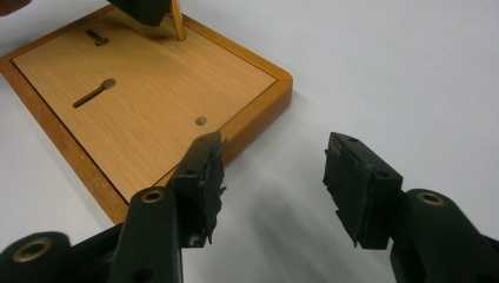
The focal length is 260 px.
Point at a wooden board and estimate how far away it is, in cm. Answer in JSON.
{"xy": [124, 137], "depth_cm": 13.3}
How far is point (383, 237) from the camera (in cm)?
7.2
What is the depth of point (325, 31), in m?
0.208
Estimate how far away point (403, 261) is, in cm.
6.3
